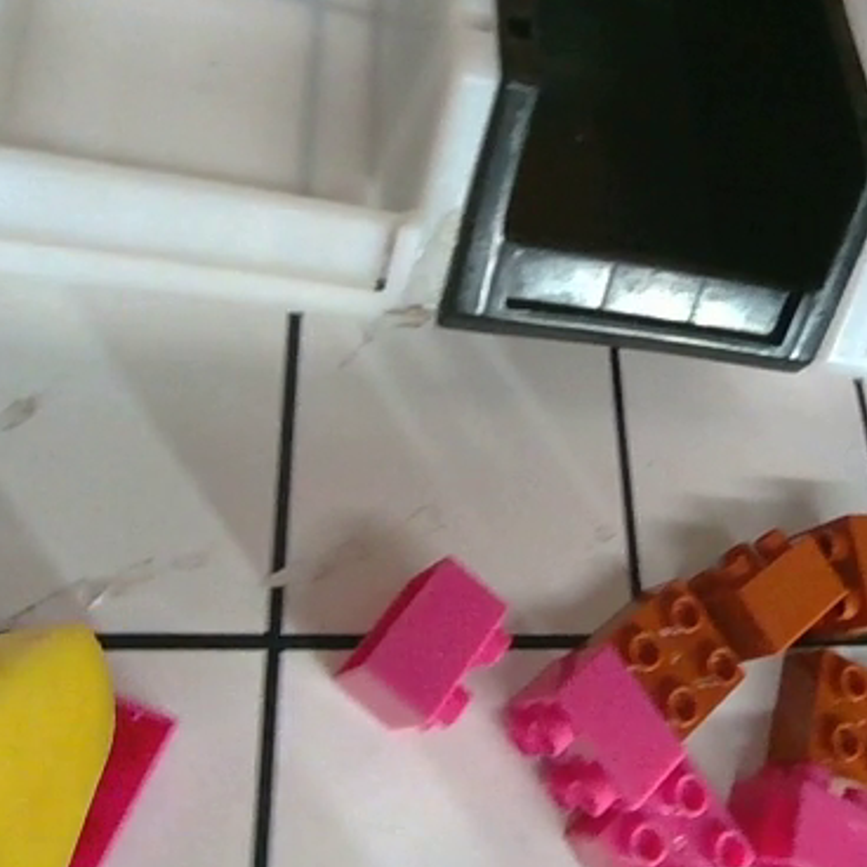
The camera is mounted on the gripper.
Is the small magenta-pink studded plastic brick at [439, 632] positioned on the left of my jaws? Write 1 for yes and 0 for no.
1
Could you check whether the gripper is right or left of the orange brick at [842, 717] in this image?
left
